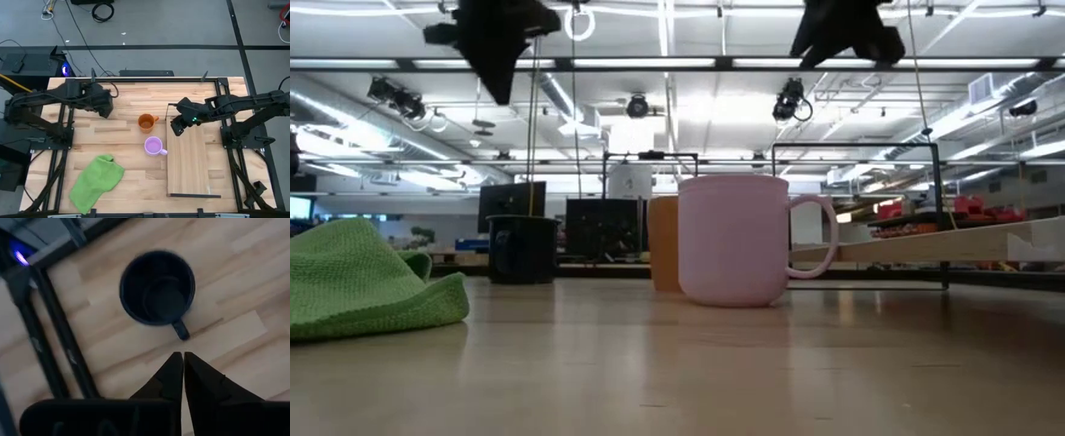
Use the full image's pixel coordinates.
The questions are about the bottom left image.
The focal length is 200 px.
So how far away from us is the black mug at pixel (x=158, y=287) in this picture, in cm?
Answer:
34.6
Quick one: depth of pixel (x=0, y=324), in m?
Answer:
0.422
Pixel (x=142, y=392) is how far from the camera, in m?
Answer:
0.063
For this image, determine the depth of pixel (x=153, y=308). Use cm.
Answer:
34.6
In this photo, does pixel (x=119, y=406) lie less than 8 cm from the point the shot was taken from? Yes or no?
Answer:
yes
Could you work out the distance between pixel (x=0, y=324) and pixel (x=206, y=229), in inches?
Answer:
17.3
